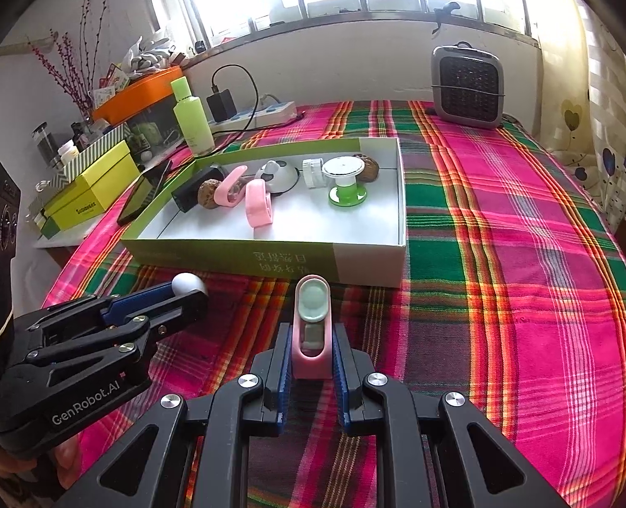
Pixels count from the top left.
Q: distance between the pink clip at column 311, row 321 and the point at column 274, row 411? Around 50 mm.
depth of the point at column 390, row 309 Estimated at 138 mm.
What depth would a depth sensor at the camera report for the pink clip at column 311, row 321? About 111 mm.
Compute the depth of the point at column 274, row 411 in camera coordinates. Roughly 66 mm.
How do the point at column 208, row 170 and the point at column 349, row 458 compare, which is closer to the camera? I'd say the point at column 349, row 458.
